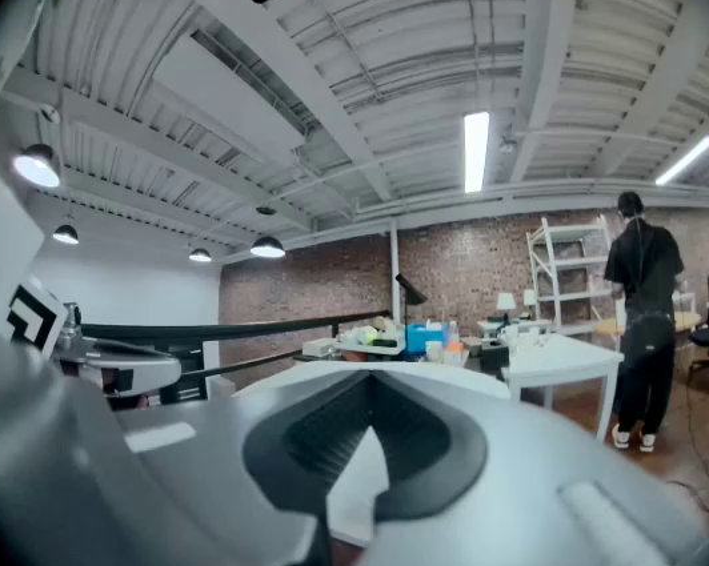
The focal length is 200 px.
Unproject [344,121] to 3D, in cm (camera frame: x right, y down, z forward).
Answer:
(-12.7, -162.4, 168.6)

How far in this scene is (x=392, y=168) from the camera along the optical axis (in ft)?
8.443

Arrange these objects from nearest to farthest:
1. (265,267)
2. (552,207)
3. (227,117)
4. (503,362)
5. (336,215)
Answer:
1. (503,362)
2. (227,117)
3. (552,207)
4. (336,215)
5. (265,267)

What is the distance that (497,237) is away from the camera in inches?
101.49

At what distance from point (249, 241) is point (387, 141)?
4.216m

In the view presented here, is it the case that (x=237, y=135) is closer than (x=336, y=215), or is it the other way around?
(x=237, y=135)

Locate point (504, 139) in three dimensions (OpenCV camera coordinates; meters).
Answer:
(1.390, -1.348, 1.321)

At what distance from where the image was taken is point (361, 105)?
5.198ft

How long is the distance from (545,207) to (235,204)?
5411 mm

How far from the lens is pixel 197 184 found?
2674 millimetres

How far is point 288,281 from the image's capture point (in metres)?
4.451

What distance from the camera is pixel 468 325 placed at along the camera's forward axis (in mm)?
2670

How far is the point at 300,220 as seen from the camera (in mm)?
3856

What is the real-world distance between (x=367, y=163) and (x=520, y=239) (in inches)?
98.06

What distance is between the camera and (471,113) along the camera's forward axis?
104.0cm

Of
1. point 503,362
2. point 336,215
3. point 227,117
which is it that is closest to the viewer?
point 503,362

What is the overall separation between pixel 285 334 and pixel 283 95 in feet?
13.808

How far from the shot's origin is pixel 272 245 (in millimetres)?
2829

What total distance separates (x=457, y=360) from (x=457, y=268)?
2336 mm

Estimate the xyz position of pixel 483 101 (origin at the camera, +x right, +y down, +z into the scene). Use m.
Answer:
(1.245, -1.793, 1.307)

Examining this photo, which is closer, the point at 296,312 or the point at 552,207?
the point at 552,207

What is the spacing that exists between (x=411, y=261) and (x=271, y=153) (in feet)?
8.214

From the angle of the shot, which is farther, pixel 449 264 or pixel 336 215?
pixel 336 215
